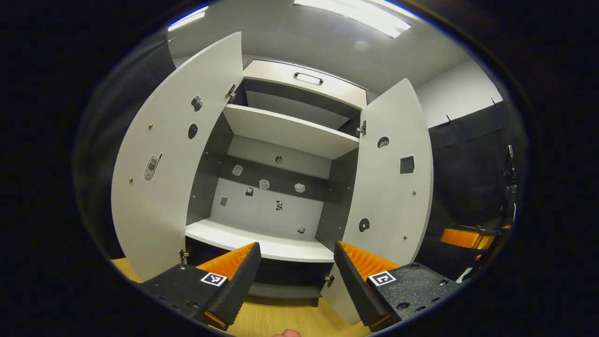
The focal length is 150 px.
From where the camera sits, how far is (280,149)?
709 mm

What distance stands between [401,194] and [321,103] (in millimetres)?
462

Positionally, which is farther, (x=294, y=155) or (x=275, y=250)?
(x=294, y=155)

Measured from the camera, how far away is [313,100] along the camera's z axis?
51.9 centimetres

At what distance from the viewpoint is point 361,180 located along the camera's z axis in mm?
410

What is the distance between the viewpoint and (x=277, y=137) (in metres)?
0.599

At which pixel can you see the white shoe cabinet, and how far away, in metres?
[290, 131], 0.510 metres

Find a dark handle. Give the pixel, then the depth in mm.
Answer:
[309, 78], 477 mm

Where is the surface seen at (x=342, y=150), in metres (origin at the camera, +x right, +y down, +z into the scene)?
(0.179, -0.092, 0.584)

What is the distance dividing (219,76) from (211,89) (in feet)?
0.163

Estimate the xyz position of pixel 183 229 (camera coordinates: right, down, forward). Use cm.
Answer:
(-32.2, 18.8, 29.5)

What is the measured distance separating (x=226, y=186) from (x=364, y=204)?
590 mm

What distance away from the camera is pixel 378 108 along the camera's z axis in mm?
390

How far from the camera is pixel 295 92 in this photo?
0.490 m

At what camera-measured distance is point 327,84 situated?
0.487m

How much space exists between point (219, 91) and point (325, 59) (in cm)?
160.1

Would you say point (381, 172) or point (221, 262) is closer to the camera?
point (221, 262)

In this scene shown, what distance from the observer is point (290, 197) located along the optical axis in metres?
0.699

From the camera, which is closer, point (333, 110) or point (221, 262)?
point (221, 262)
